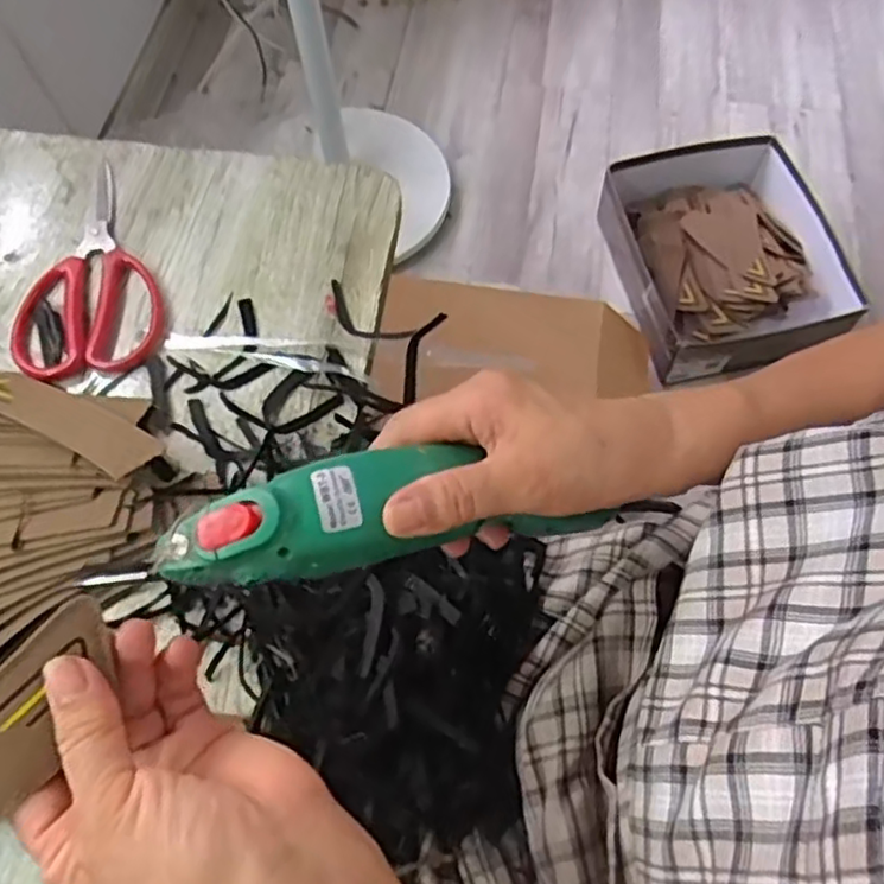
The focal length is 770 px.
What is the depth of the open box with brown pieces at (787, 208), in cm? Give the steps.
Endpoints: (681, 147), (769, 363)
Real size ~ 34.2 cm
Apparent size = sqrt((769 - 681)**2 + (363 - 147)**2) = 233 px
Depth = focal length * real size / apparent size = 770 * 34.2 / 233 = 113.0 cm
